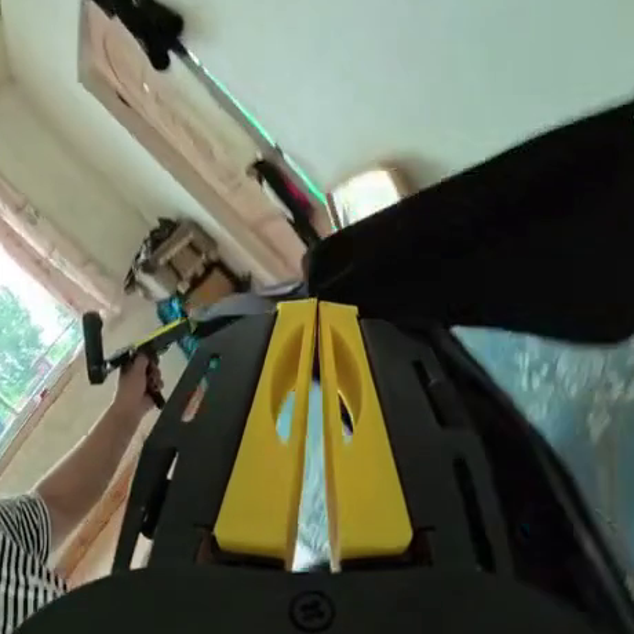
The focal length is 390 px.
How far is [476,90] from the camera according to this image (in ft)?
2.55

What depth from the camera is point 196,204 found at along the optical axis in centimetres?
222.0

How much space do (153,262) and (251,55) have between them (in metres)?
1.69

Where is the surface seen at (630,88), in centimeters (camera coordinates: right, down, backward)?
(61.5, -44.6, -53.1)

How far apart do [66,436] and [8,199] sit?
2167 millimetres

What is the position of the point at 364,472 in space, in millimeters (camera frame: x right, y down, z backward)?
(9, 30, -71)

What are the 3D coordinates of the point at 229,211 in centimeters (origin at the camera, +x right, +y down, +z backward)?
(-51.9, -62.5, -222.1)

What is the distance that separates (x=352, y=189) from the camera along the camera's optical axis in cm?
121.9

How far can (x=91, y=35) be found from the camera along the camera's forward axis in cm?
150.6

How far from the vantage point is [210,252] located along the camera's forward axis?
258.7 centimetres

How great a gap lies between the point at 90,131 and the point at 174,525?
10.358 ft

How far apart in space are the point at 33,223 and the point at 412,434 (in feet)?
11.97

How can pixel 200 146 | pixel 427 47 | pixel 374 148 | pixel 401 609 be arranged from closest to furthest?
1. pixel 401 609
2. pixel 427 47
3. pixel 374 148
4. pixel 200 146

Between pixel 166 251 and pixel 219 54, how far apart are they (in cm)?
153.5

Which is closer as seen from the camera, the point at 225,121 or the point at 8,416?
the point at 225,121

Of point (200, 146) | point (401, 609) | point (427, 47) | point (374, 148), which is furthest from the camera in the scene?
point (200, 146)

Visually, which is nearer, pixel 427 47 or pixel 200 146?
pixel 427 47

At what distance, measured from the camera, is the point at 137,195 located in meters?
2.81

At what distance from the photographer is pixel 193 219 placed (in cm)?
247.0

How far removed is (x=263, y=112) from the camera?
1287 mm

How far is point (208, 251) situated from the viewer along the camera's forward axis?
2.57 meters

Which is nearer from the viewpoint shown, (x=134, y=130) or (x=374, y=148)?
(x=374, y=148)

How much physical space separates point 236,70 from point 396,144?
0.63 meters
